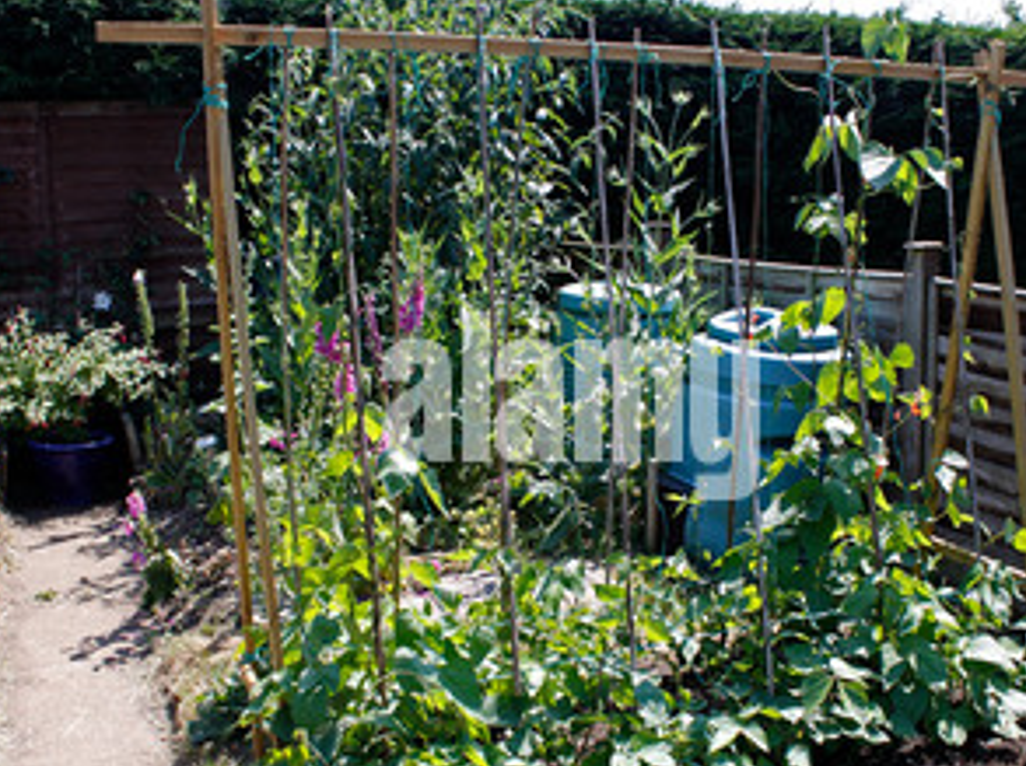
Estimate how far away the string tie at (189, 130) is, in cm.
252.7
